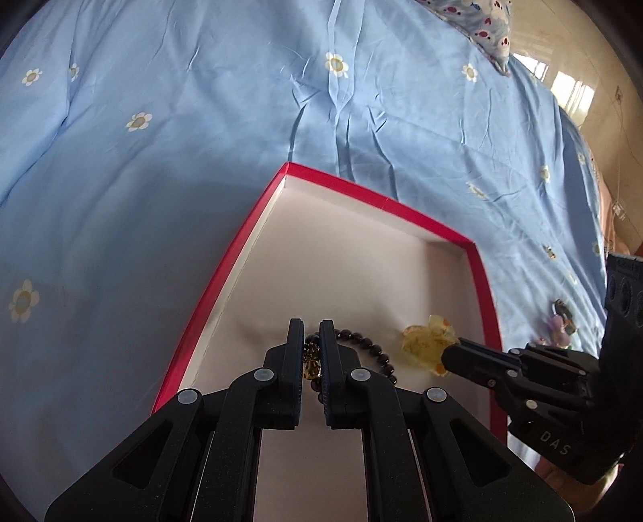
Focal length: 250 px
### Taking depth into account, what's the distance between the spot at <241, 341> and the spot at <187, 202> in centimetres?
14.7 centimeters.

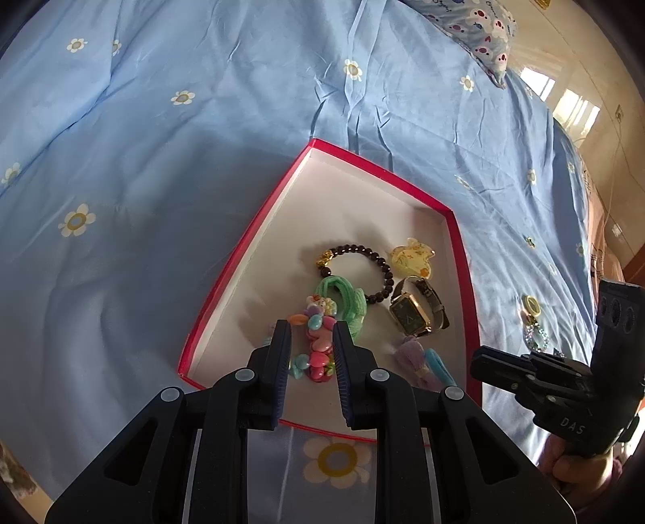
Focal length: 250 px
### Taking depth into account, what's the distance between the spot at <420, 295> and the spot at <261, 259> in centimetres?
15.1 centimeters.

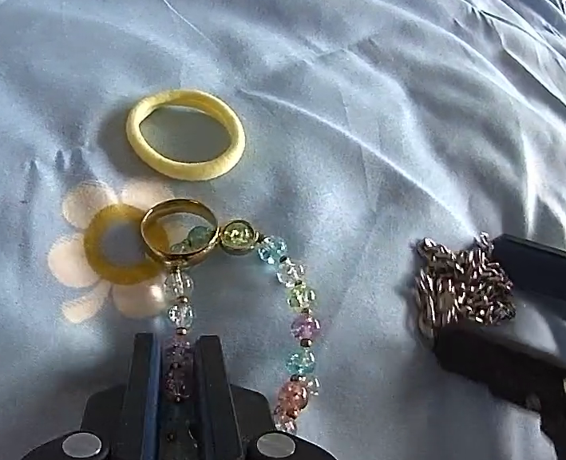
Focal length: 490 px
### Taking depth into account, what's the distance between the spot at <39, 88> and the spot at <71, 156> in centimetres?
3.3 centimeters.

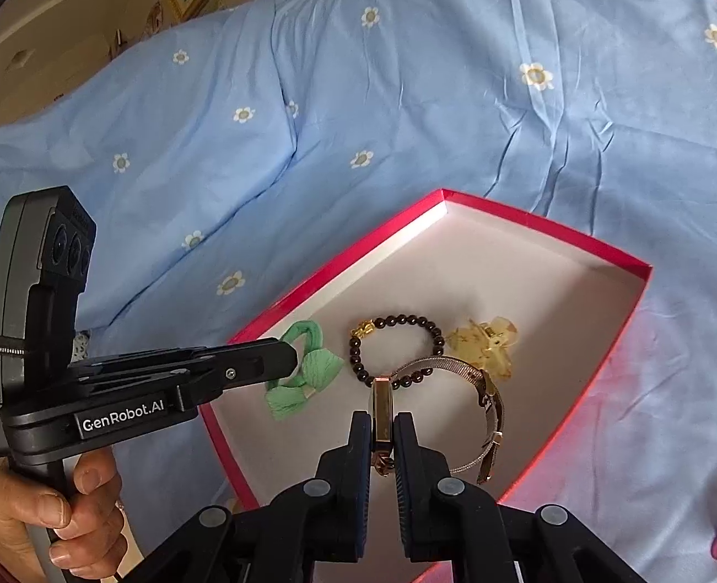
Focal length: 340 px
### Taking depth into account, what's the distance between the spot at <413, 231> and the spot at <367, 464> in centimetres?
25.6 centimeters.

